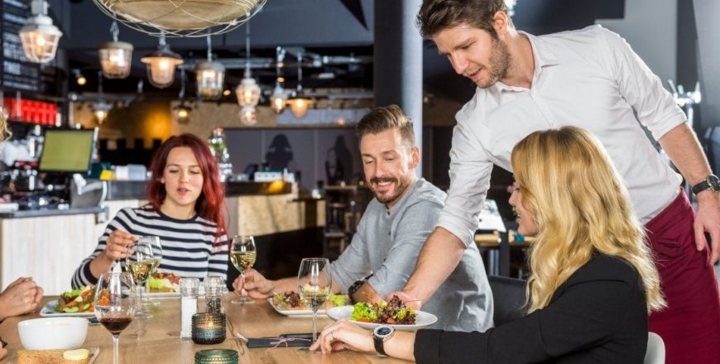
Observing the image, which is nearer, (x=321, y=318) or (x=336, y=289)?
(x=321, y=318)

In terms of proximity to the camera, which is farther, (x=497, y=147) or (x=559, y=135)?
(x=497, y=147)

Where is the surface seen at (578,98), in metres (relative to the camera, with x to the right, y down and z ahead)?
(0.65, -0.25, 2.44)

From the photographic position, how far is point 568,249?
5.57ft

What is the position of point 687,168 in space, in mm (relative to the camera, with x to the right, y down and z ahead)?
(950, -40, 2375)

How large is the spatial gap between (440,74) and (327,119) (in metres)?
4.90

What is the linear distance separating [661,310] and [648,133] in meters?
5.58

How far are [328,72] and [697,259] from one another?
13541 millimetres

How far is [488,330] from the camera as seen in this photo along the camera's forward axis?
5.78 feet

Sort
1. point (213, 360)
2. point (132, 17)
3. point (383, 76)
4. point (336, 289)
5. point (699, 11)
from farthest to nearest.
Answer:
1. point (699, 11)
2. point (383, 76)
3. point (336, 289)
4. point (132, 17)
5. point (213, 360)

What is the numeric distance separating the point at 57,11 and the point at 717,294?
9.77 m

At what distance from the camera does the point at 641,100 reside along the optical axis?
2.43 meters

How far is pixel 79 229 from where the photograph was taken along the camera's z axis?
6227 mm

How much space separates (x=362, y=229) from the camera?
10.5 ft

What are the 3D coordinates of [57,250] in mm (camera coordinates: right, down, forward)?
(-2182, 493, 5902)

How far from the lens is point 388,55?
5488mm

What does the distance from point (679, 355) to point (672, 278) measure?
0.22 metres

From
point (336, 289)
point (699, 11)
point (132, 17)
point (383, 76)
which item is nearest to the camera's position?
point (132, 17)

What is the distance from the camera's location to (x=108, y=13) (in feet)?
7.38

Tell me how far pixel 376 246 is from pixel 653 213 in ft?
3.54

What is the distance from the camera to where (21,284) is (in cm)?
247

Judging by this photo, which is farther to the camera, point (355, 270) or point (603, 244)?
point (355, 270)

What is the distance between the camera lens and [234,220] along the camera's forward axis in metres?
9.84
